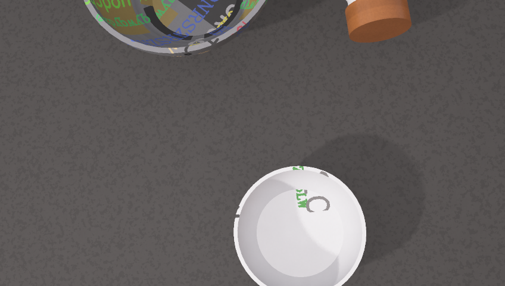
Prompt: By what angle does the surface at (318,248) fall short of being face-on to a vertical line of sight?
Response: 0°

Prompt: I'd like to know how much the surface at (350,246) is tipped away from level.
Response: 68°

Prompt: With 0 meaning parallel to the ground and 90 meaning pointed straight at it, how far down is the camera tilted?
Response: 79°

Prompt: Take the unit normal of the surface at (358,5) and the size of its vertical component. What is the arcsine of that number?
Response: 49°

